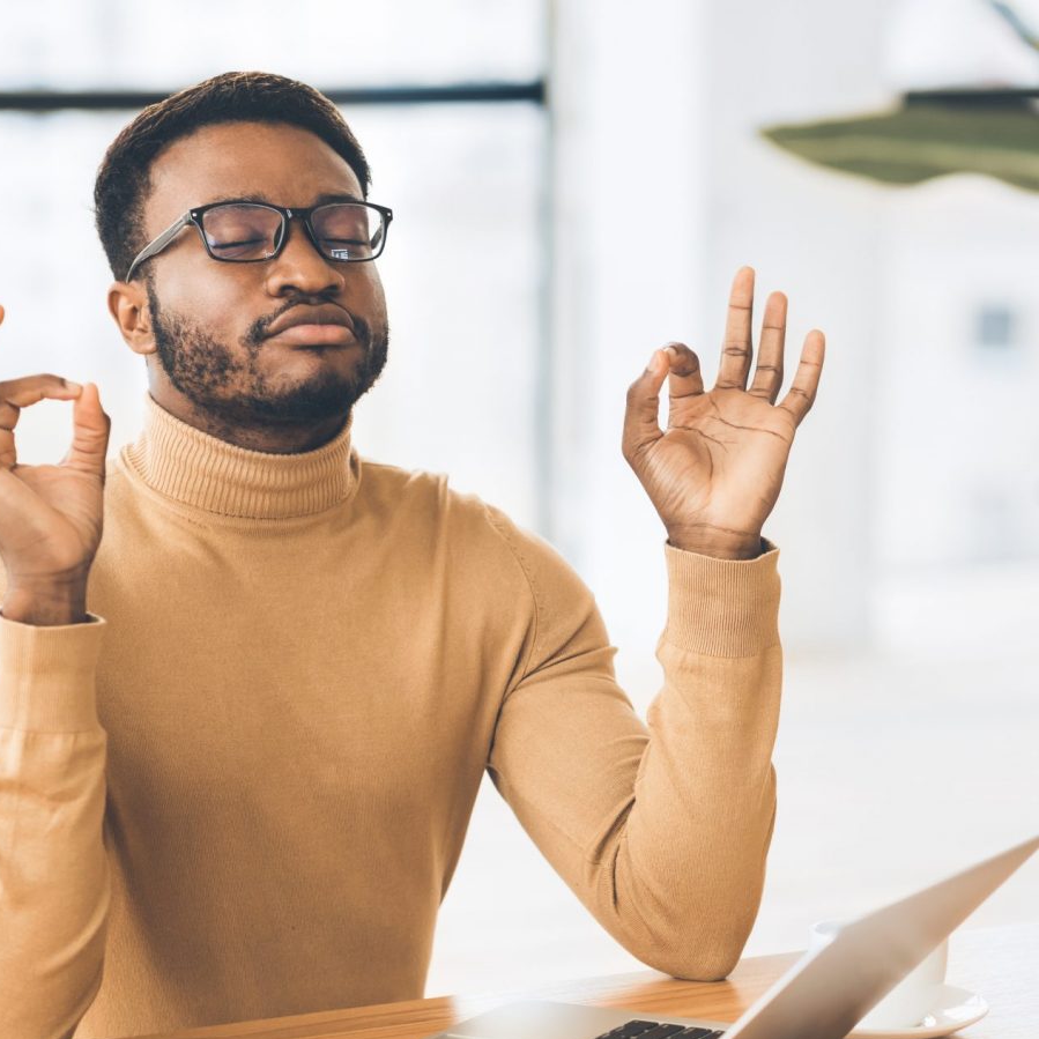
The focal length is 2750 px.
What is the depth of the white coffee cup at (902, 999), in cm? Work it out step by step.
Endpoints: (814, 944), (947, 944)
Actual span ≈ 7.6 cm
Apparent span = 947 - 814 = 133 px
Depth = focal length × actual span / apparent span = 2750 × 7.6 / 133 = 157.1 cm
